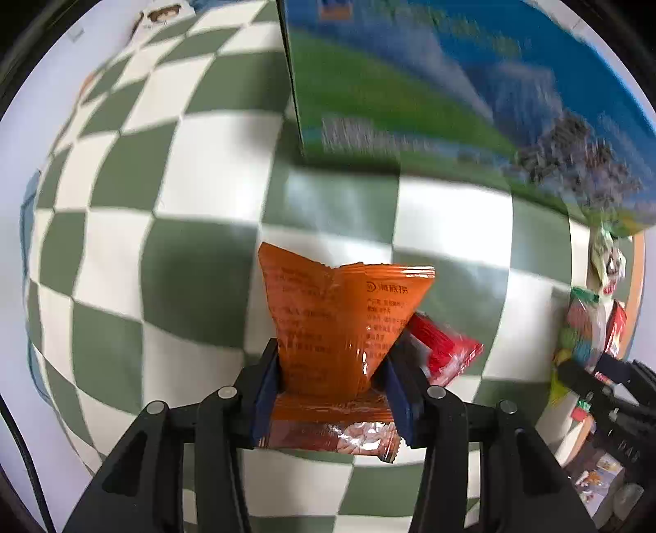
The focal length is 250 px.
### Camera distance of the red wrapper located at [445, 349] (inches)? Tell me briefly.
Along the camera's viewing axis, the red wrapper located at [445, 349] is 4.1 inches out.

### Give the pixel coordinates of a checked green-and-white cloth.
[197, 172]

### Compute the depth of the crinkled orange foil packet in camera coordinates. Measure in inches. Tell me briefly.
The crinkled orange foil packet sits 3.7 inches from the camera.

